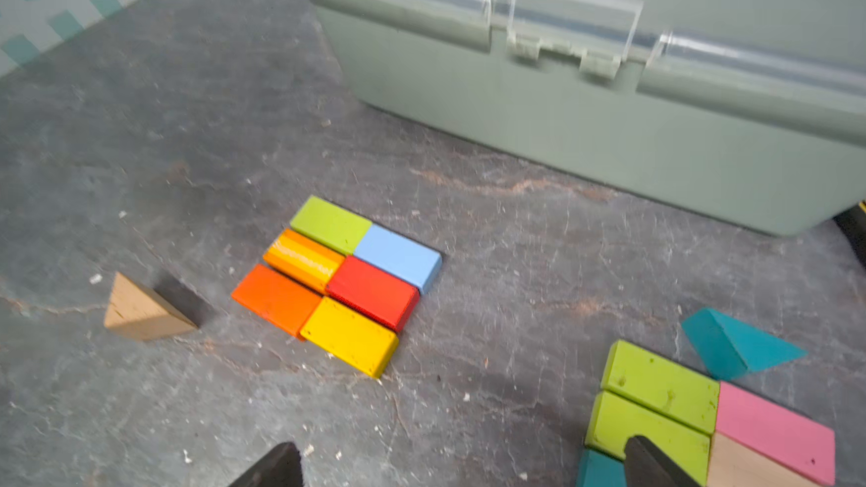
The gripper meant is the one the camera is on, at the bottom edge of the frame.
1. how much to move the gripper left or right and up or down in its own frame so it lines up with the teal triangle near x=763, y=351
The gripper should go 6.9 inches right and 1.3 inches down.
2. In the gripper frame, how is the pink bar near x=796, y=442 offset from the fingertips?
The hand-frame displacement from the fingertips to the pink bar near x=796, y=442 is 7.3 inches right, 2.7 inches down and 2.6 inches forward.
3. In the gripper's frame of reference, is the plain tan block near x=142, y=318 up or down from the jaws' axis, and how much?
Go 1.1 inches down.
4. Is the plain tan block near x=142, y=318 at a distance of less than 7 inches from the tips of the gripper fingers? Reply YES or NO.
NO
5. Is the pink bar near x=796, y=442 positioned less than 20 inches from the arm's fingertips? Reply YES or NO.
YES
